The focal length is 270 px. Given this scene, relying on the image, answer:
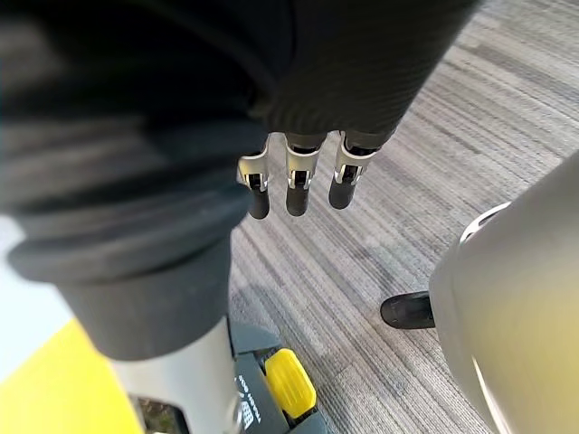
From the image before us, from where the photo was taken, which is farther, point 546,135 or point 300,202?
point 546,135

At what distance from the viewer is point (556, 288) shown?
107mm

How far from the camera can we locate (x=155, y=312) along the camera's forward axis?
5.9 cm

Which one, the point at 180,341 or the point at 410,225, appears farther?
the point at 410,225

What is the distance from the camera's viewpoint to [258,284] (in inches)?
27.17

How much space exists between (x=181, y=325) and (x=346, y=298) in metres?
0.567

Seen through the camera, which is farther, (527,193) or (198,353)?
(527,193)

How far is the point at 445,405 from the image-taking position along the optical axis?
0.476 m

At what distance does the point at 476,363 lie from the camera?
139 mm

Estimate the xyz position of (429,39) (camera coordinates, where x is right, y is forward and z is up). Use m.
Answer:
(0.031, 0.056, 0.039)

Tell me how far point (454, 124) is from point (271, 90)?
2.230 feet

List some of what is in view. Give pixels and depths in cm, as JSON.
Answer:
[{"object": "pedal", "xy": [289, 381], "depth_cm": 54.4}]

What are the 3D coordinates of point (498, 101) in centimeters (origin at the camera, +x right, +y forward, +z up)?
(45.2, 56.4, 26.5)

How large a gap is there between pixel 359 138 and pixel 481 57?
73.5 cm

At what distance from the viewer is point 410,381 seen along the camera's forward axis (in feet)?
1.661

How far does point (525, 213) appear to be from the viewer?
125 mm

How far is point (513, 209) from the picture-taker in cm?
13.3

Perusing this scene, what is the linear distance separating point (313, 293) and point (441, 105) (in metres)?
0.513
